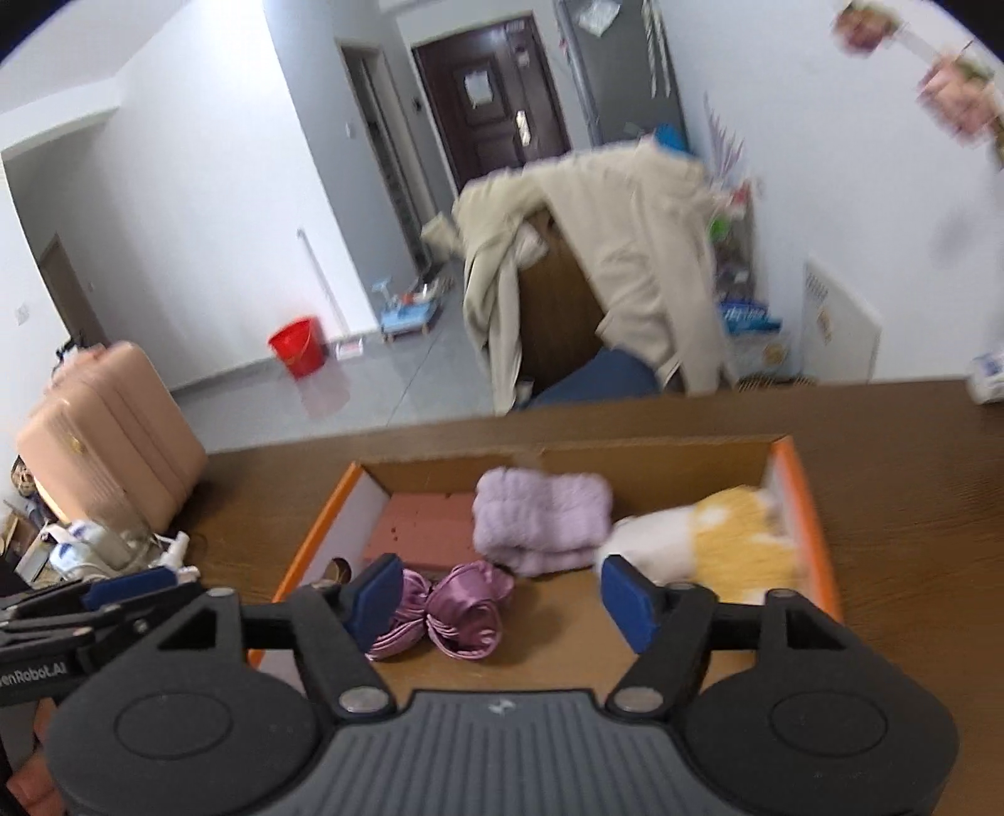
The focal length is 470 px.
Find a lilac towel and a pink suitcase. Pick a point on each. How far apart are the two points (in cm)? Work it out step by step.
Lilac towel: pixel (534, 522), depth ≈ 29.9 cm
Pink suitcase: pixel (110, 449), depth ≈ 39.2 cm
Gap across the image ≈ 47.4 cm
Depth gap = 39.2 − 29.9 = 9.3 cm
Distance = √(gap across the image² + depth gap²) = √(47.4² + 9.3²) = 48.3 cm
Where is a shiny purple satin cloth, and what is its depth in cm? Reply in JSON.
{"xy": [458, 610], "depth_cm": 25.0}
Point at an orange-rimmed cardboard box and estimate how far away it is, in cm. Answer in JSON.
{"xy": [559, 641], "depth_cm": 27.7}
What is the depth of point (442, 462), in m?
0.347
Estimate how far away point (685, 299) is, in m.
0.774
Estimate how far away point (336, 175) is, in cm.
220.8
